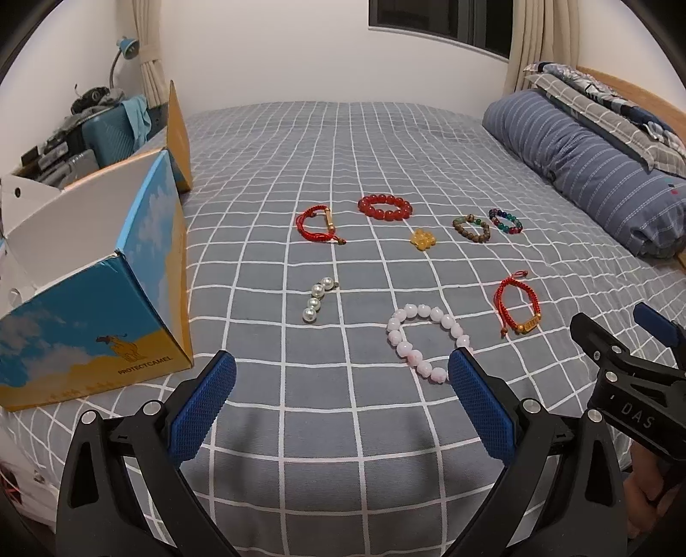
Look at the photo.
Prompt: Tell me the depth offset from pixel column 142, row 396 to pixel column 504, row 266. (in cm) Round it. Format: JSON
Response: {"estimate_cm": 12}

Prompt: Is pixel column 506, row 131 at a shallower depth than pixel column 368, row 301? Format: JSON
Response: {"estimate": false}

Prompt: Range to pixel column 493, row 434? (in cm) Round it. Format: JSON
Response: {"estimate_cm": 6}

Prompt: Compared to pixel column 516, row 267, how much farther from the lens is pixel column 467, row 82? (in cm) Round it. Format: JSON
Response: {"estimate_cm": 60}

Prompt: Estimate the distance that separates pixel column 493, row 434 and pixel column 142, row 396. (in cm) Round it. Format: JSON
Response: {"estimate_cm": 22}

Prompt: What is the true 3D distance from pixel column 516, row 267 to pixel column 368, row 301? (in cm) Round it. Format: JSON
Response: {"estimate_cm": 19}

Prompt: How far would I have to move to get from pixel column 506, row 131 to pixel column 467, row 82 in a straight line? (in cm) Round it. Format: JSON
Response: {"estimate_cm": 39}

